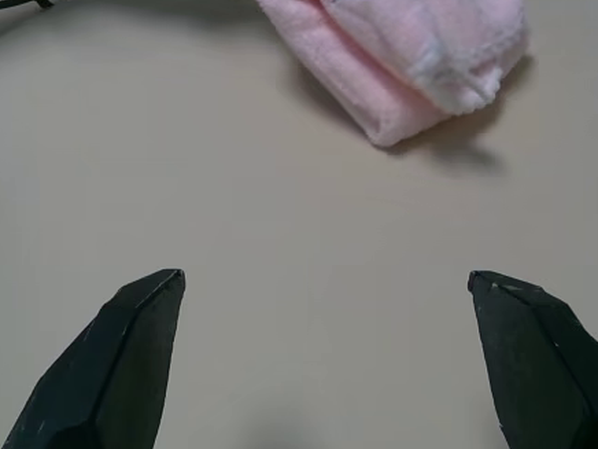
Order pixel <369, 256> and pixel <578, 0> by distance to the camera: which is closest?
Pixel <369, 256>
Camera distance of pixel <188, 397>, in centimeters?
Approximately 17.1cm
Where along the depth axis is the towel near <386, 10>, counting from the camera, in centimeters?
Approximately 23.8cm
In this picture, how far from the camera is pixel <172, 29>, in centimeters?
Approximately 35.7cm
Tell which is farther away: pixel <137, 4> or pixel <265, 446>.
Pixel <137, 4>
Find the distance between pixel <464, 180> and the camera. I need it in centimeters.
Approximately 24.6cm
